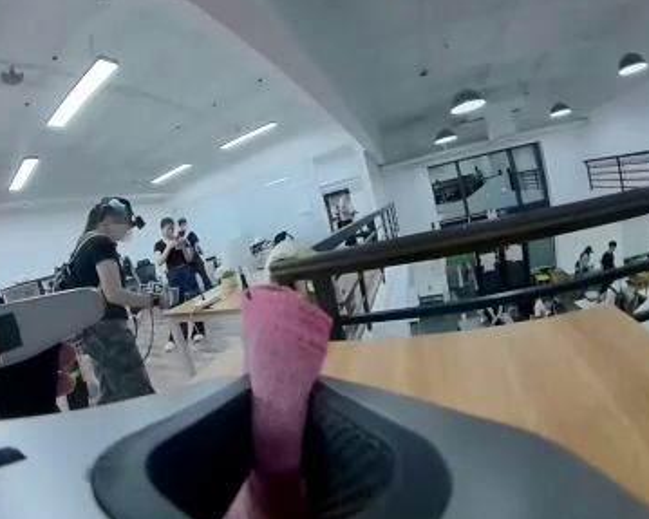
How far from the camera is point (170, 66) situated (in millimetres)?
2643

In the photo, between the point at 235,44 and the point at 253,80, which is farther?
the point at 253,80

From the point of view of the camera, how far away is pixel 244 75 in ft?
11.321

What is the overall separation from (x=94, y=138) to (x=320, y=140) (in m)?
4.239

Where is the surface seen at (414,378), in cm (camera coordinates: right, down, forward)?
(20.3, 26.2, 57.8)

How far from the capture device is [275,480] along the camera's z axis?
0.086 meters

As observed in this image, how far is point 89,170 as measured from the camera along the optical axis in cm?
388.9

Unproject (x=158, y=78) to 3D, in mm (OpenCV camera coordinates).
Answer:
(-2174, -2445, 2760)

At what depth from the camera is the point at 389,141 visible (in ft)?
20.485

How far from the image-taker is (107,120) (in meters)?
3.075

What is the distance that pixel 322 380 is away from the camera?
99mm

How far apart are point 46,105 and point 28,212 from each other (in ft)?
6.547

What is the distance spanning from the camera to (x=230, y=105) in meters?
4.182

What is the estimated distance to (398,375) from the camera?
1.993ft

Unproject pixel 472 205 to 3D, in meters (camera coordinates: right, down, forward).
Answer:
(3.471, -1.205, 6.010)

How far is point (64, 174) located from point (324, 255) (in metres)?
5.539

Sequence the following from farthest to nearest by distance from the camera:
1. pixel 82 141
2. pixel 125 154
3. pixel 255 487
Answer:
pixel 125 154
pixel 82 141
pixel 255 487

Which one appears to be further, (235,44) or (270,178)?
(270,178)

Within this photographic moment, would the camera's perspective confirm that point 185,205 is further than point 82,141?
Yes

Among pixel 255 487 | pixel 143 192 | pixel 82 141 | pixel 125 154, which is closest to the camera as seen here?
pixel 255 487

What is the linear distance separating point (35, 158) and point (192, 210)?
3.509 m

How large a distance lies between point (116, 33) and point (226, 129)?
9.956 feet

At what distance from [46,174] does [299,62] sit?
4966 millimetres
